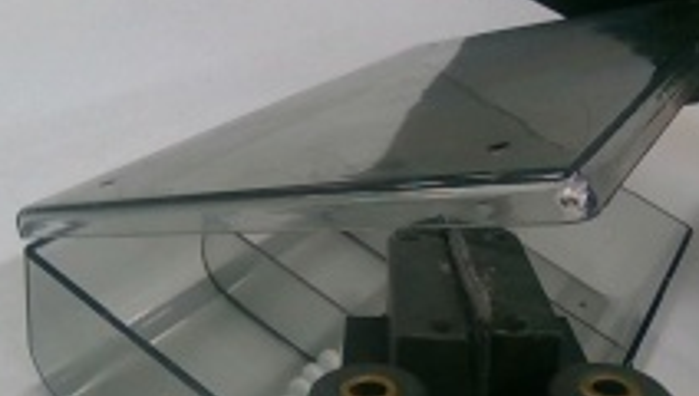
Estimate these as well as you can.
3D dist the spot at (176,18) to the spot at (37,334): 228 mm.
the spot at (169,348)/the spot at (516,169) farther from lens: The spot at (169,348).
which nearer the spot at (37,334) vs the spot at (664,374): The spot at (37,334).
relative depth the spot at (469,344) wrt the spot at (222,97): -240 mm.
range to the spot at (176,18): 361 mm.
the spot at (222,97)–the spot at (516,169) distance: 231 mm.
